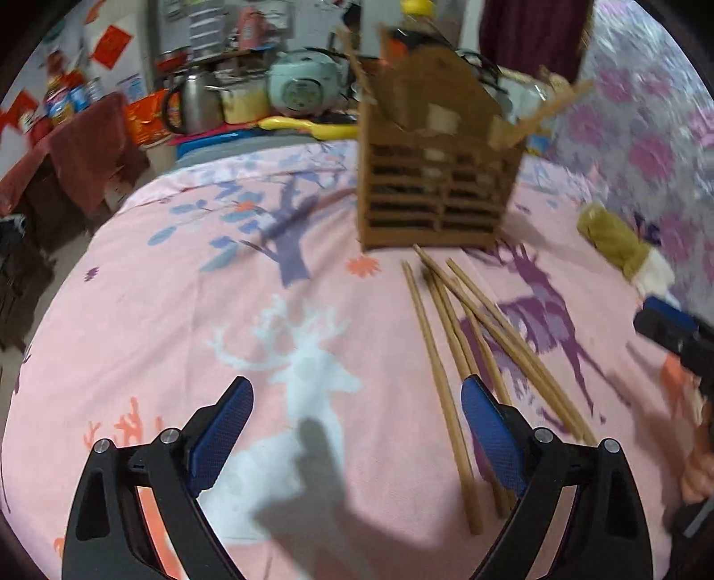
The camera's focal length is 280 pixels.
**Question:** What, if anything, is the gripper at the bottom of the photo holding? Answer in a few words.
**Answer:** Nothing

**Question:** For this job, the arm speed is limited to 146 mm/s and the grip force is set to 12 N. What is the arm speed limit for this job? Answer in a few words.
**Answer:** 146 mm/s

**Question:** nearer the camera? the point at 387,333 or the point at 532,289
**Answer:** the point at 387,333

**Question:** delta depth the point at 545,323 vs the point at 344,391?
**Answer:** approximately 4.1 cm

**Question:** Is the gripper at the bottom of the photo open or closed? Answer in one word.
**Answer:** Open

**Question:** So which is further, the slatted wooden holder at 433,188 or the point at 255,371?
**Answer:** the slatted wooden holder at 433,188

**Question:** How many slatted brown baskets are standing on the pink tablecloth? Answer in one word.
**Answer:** One

